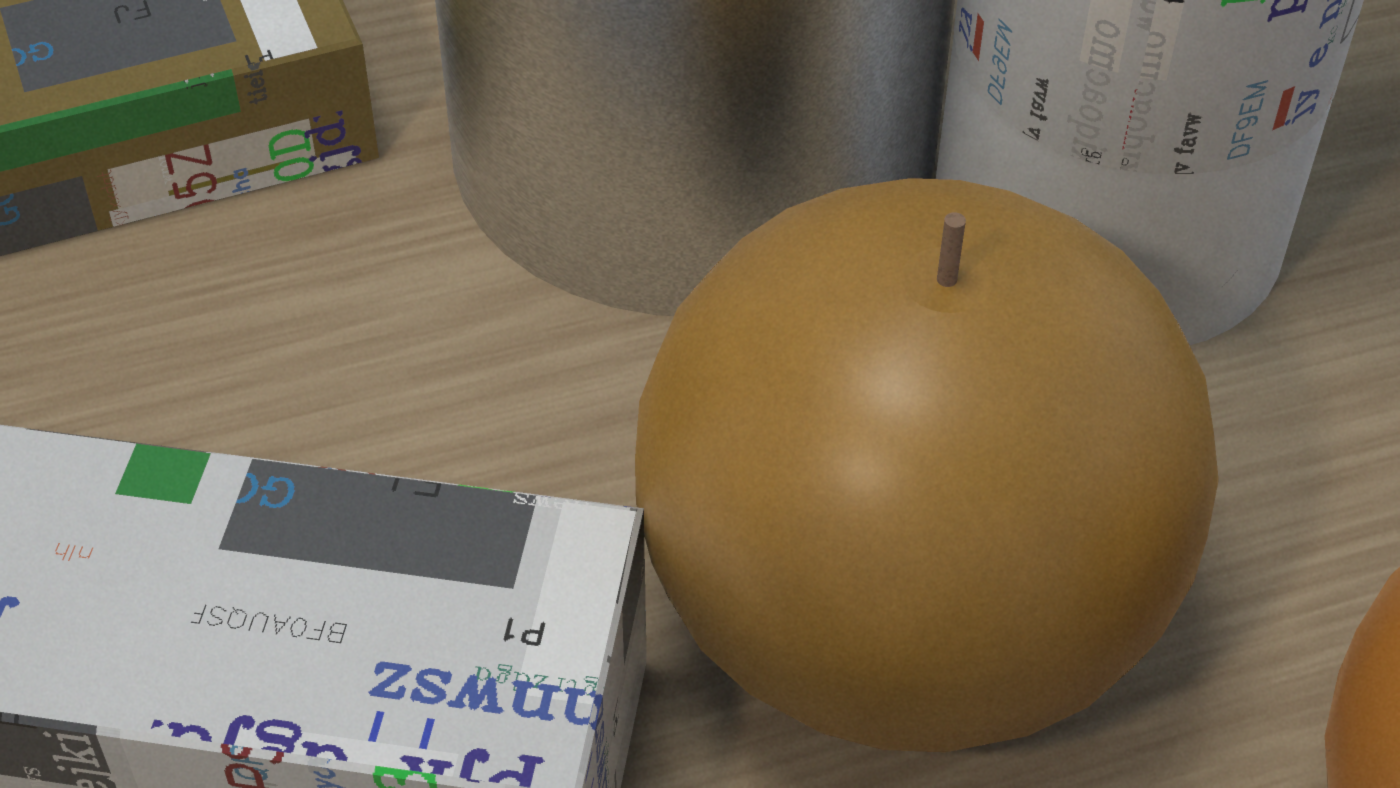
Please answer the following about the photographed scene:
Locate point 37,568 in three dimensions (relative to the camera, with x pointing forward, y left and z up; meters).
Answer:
(0.274, 0.084, -0.022)

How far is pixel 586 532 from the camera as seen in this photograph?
278mm

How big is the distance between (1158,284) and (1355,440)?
0.040 metres

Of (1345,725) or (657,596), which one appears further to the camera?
(657,596)

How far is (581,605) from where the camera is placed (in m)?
0.270

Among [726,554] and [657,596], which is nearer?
[726,554]

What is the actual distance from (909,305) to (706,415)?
0.093 ft

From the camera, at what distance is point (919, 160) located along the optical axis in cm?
35.7

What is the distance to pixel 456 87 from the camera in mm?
348

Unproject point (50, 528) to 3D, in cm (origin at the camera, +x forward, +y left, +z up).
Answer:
(27.8, 8.4, -1.7)

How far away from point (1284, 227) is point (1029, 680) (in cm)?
11.5

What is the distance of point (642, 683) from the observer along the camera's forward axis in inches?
12.10

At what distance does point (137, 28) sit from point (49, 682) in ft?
0.447

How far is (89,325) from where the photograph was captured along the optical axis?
0.352 meters

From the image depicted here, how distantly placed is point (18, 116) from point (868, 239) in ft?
0.500

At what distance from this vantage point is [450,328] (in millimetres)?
352

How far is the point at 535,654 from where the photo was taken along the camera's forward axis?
266 mm

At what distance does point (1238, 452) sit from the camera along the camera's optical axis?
336 millimetres

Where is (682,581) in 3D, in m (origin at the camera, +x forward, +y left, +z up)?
(0.273, 0.002, -0.024)

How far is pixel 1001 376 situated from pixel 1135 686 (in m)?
0.074

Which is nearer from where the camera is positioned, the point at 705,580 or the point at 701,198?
the point at 705,580
